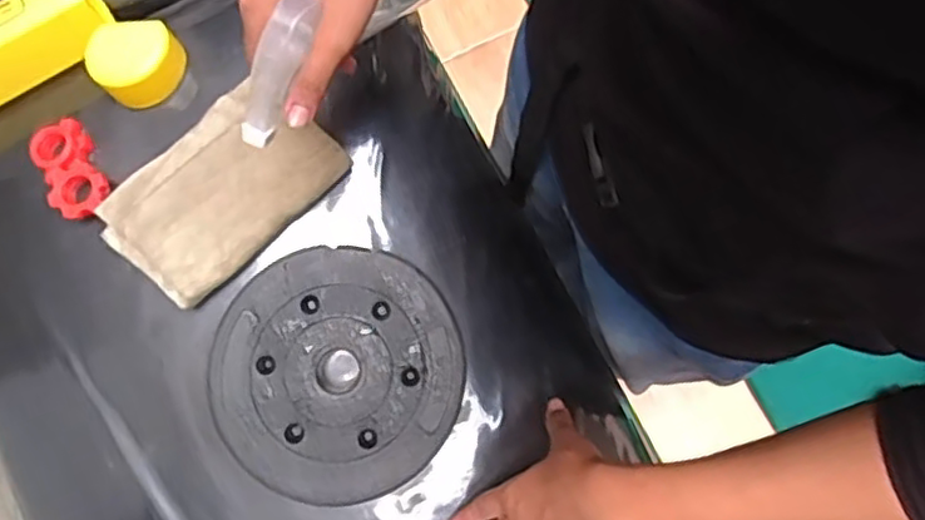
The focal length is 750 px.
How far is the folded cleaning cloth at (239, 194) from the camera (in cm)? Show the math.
Opposite edges: (146, 277), (316, 125)
Real size ≈ 17.0 cm
Size in pixels = √((316 - 146)² + (277 - 125)²) = 228 px
Depth = focal length · real size / size in pixels = 750 · 17.0 / 228 = 55.9 cm
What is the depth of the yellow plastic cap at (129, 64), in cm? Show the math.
Opposite edges: (83, 63), (187, 63)
Real size ≈ 8.1 cm
Size in pixels = 187 - 83 = 104 px
Depth = focal length · real size / size in pixels = 750 · 8.1 / 104 = 58.4 cm
